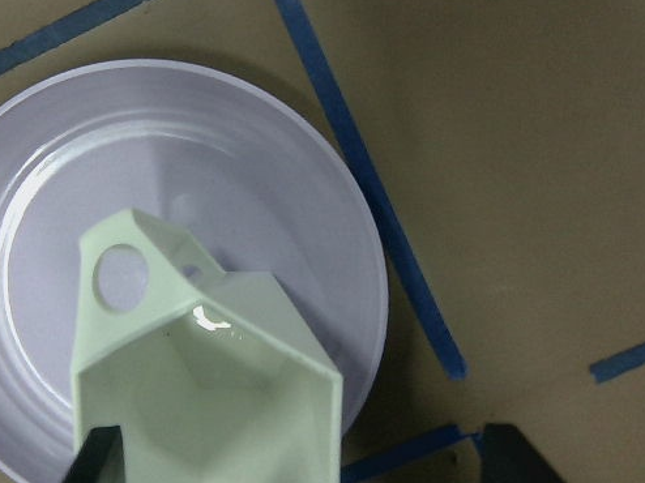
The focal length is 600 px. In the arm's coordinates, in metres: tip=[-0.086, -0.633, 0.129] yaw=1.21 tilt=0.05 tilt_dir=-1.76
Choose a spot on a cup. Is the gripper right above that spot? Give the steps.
Cup: pixel (217, 410)
Spot straight below the gripper: (299, 312)
Offset right in the picture ≈ -0.037 m
Offset up in the picture ≈ -0.040 m
Picture right, in the arm's axes = (cos(yaw), sin(yaw)) = (cos(1.21), sin(1.21)) = (0.353, 0.936)
Picture up, in the arm's axes = (-sin(yaw), cos(yaw)) = (-0.936, 0.353)
Move = offset right × picture right + offset up × picture up = -0.037 × (0.353, 0.936) + (-0.040) × (-0.936, 0.353) = (0.024, -0.049) m
Target = tip + move = (-0.086, -0.633) + (0.024, -0.049) = (-0.062, -0.682) m
Distance to move = √(0.024² + (-0.049)²) = 0.055 m
Lined up (within 0.02 m)? 0.055 ≥ 0.02, so no
